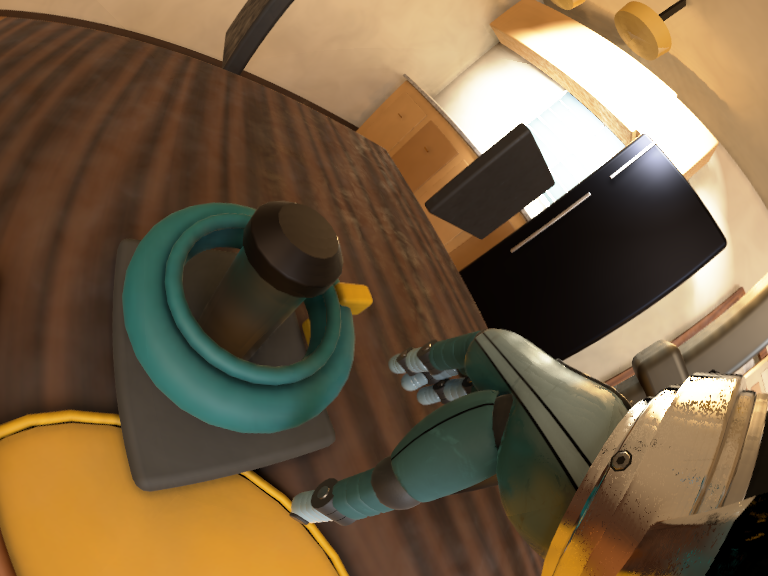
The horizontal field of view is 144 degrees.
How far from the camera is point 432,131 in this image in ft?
7.603

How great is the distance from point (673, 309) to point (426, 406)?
2461 mm

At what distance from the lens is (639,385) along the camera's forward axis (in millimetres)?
144

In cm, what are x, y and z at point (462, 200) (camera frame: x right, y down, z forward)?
(25.6, -28.5, 94.8)

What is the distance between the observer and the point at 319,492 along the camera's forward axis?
9.1cm

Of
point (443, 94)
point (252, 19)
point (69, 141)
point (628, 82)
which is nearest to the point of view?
point (69, 141)

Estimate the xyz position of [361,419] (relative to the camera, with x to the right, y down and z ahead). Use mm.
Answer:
(-19, 110, 239)

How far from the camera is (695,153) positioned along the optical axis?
3.791 feet

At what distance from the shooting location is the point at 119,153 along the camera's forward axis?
0.186m

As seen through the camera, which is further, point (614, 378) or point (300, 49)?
point (300, 49)

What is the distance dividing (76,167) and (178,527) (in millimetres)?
273

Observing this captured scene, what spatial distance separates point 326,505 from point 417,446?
43mm

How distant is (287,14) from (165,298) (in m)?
2.861

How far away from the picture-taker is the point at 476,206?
3.325ft

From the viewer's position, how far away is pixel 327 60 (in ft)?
7.439

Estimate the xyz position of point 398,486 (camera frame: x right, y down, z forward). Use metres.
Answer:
(0.004, 0.057, 0.076)

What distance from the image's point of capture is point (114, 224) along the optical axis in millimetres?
162

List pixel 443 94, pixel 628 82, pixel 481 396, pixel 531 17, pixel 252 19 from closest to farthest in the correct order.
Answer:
pixel 481 396 < pixel 252 19 < pixel 628 82 < pixel 531 17 < pixel 443 94

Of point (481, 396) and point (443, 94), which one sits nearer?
point (481, 396)

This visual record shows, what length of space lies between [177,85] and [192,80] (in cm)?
4.2

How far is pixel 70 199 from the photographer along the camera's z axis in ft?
0.446

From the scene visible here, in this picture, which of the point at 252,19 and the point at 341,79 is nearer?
the point at 252,19

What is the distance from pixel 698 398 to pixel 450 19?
11.475ft
